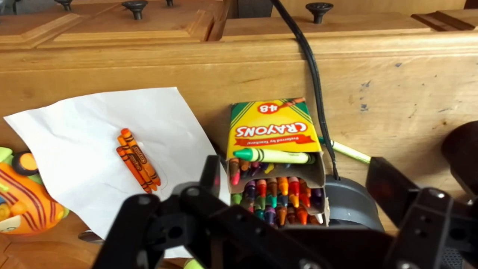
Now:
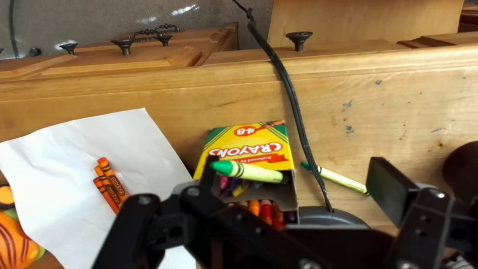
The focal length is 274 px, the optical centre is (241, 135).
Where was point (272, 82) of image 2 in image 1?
[297, 61]
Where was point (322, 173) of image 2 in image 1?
[334, 146]
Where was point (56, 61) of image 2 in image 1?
[60, 22]
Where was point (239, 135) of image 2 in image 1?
[263, 113]
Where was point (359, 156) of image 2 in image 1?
[369, 131]
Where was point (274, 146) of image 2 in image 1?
[299, 126]
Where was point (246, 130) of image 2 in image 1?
[269, 108]
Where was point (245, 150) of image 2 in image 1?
[272, 129]
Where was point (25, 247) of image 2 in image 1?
[53, 209]
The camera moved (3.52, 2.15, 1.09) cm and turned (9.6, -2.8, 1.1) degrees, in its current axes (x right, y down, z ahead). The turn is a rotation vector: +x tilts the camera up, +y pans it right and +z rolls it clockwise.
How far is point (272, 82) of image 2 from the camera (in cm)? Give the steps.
In image 1: (297, 61)
Lens distortion: small
With the camera's turn undone = (297, 61) rotated by (-9.6, 2.8, -1.1) degrees = (308, 107)
Disparity in x = 308 - 272 = 36 px
Pixels from centre = 308 - 241 = 67 px
Depth = (focal length * move right - pixels from centre * move ahead) / disparity = (274 * 3.52 - 67 * 1.09) / 36 = (964.48 - 73.03) / 36 = 891.45 / 36 = 24.8 cm
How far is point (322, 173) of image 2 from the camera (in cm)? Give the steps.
In image 1: (334, 146)
Lens distortion: small
With the camera's turn undone = (334, 146) rotated by (-9.6, 2.8, -1.1) degrees = (352, 191)
Disparity in x = 352 - 322 = 30 px
Pixels from centre = 352 - 241 = 111 px
Depth = (focal length * move right - pixels from centre * move ahead) / disparity = (274 * 3.52 - 111 * 1.09) / 30 = (964.48 - 120.99) / 30 = 843.49 / 30 = 28.1 cm
